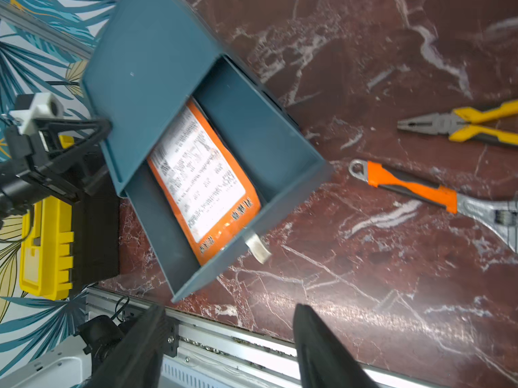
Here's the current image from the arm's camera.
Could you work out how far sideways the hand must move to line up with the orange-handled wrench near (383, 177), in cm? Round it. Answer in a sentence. The horizontal offset in the image from the tool tip to the orange-handled wrench near (383, 177) is 20 centimetres to the right.
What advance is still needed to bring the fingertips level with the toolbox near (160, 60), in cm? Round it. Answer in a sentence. Measured along the approach axis, the fingertips are short of the toolbox near (160, 60) by 21 centimetres.
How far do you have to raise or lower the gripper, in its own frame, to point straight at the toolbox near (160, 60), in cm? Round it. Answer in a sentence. In the tool frame, the vertical correction needed to align with the toolbox near (160, 60) is 9 centimetres up.
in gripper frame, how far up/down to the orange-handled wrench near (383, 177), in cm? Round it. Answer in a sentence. The gripper's vertical error to the orange-handled wrench near (383, 177), expressed in its own frame, is 4 centimetres down.
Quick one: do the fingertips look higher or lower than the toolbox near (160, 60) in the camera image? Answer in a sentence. In the camera image, the fingertips appear lower than the toolbox near (160, 60).
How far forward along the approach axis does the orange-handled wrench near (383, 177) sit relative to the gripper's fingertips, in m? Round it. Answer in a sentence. Measured along the approach axis, the fingertips are short of the orange-handled wrench near (383, 177) by 0.21 metres.
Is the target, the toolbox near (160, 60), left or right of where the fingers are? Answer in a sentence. Relative to my fingers, the toolbox near (160, 60) is on my left.
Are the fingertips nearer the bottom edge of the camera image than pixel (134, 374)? No.
